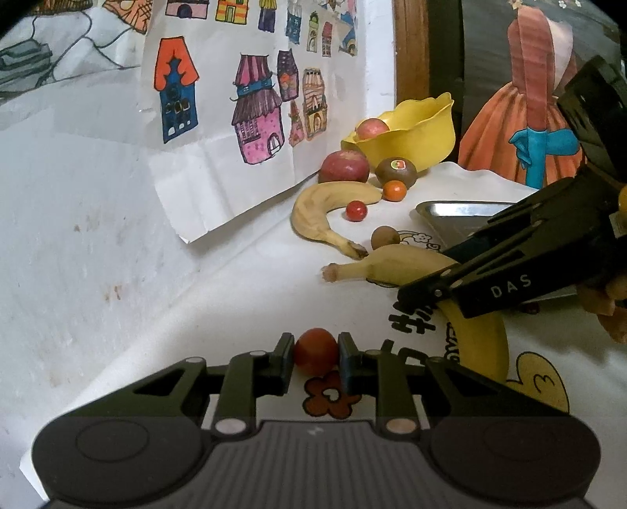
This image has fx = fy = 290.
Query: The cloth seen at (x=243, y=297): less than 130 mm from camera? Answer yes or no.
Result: no
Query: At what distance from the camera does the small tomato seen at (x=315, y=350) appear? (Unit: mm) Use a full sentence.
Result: From the lens, the small tomato seen at (x=315, y=350) is about 139 mm away.
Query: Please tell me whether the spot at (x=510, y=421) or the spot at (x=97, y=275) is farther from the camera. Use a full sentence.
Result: When the spot at (x=510, y=421) and the spot at (x=97, y=275) are compared by camera distance, the farther is the spot at (x=97, y=275).
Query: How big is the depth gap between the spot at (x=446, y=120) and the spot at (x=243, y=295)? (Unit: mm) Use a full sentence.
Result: From the viewpoint, the spot at (x=446, y=120) is farther than the spot at (x=243, y=295) by approximately 175 mm.
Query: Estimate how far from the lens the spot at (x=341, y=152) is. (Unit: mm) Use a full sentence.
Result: From the lens, the spot at (x=341, y=152) is about 390 mm away.
